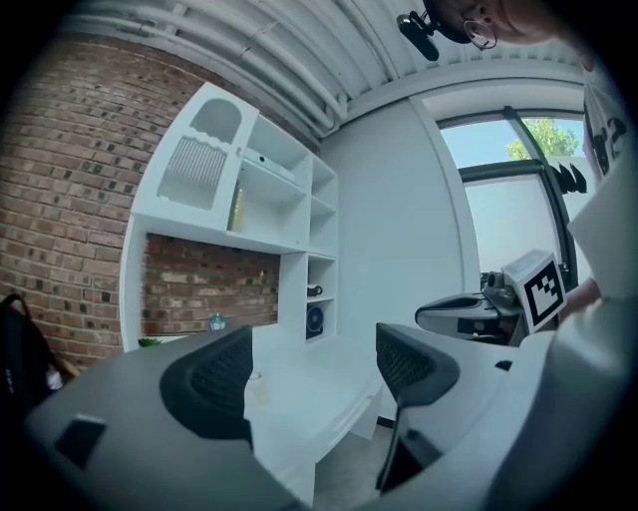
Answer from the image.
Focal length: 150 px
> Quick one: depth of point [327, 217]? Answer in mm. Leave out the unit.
1117
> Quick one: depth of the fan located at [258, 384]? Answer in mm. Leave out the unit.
420
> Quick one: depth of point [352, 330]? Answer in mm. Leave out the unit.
922
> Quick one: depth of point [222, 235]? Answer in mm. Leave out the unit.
511
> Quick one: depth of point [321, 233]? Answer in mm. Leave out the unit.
1130
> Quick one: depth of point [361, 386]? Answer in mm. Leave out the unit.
445
